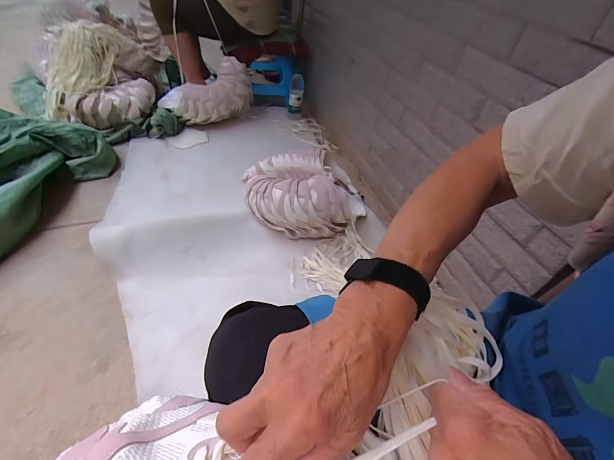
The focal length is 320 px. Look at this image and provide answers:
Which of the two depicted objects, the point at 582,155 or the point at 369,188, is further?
the point at 369,188

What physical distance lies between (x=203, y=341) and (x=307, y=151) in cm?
67.3

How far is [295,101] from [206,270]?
1.018m

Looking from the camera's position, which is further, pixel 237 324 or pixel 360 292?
pixel 237 324

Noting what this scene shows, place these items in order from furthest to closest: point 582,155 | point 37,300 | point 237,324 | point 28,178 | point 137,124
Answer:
point 137,124, point 28,178, point 37,300, point 237,324, point 582,155

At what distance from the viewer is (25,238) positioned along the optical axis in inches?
37.21

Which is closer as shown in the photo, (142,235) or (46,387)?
(46,387)

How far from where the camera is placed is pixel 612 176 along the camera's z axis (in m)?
0.213

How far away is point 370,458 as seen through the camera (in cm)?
20.3

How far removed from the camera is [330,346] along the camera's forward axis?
0.211 metres

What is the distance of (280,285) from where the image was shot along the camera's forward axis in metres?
0.860

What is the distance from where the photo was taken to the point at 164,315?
77.9cm

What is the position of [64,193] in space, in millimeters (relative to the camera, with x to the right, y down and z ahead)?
(-824, -122, 1074)

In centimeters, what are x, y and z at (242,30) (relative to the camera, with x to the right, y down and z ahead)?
(-28.8, -88.5, 140.4)

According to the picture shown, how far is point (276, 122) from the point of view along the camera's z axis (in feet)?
4.829

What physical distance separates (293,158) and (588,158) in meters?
0.916

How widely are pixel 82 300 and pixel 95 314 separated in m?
0.062

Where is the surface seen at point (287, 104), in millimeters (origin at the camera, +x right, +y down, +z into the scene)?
(-105, -666, 1684)

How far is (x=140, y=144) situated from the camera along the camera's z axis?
4.435 ft

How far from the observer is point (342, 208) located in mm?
913

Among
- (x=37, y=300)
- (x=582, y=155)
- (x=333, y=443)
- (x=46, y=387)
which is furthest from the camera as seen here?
(x=37, y=300)

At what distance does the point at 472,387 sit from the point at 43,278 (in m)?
1.020

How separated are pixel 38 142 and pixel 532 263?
1466 millimetres
